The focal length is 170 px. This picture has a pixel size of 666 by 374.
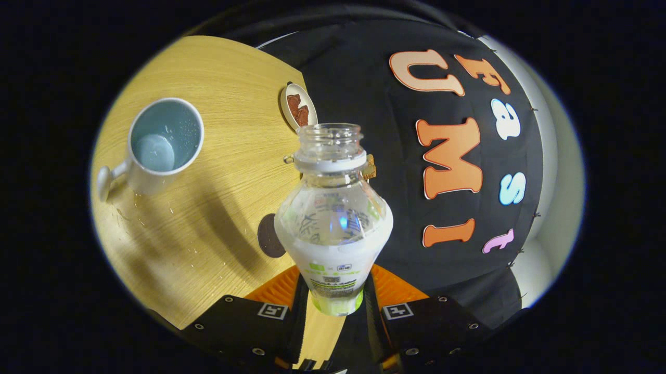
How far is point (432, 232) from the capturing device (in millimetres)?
696

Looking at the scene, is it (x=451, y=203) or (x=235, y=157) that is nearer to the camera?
(x=235, y=157)

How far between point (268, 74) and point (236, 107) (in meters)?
0.26

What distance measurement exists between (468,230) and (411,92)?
2.518 feet

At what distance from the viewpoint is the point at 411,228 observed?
2.340ft

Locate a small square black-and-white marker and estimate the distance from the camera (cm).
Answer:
[272, 310], 6.3 cm

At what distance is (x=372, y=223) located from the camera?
77 mm

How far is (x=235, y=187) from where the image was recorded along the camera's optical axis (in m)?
0.27

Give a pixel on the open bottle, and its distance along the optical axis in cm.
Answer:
(333,217), 7.4 cm

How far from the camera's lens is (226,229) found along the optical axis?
22.8cm

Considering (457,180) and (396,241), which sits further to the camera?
(396,241)

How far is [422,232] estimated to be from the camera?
0.71 m

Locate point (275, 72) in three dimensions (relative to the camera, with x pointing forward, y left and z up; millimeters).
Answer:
(423, 223, 496)

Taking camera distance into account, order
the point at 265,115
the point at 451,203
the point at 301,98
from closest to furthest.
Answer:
the point at 265,115, the point at 301,98, the point at 451,203

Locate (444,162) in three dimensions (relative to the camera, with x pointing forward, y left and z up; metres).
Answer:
(0.571, -0.421, 0.143)

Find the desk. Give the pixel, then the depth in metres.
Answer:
[228, 171], 0.258 metres

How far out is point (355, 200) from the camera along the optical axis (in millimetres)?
78

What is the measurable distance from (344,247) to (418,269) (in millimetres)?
970

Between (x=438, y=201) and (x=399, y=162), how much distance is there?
0.843 feet

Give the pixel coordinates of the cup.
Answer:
[165, 138]

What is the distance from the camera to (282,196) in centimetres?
39.8
